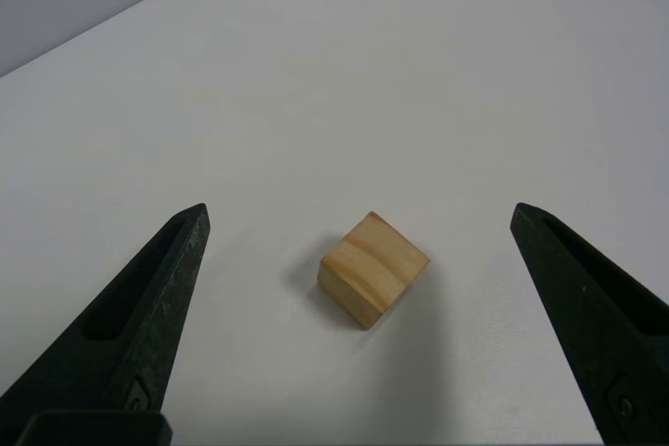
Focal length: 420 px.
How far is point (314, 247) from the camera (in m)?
0.16
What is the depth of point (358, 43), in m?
0.21
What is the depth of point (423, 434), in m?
0.13
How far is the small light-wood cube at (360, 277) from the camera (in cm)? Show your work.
Actual size ≈ 3.1 cm
Opposite edges: (338, 302), (400, 234)
Size in pixels = sqrt((400 - 338)^2 + (302 - 234)^2) = 92 px
Distance = focal length * actual size / size in pixels = 420 * 3.1 / 92 = 14.2 cm
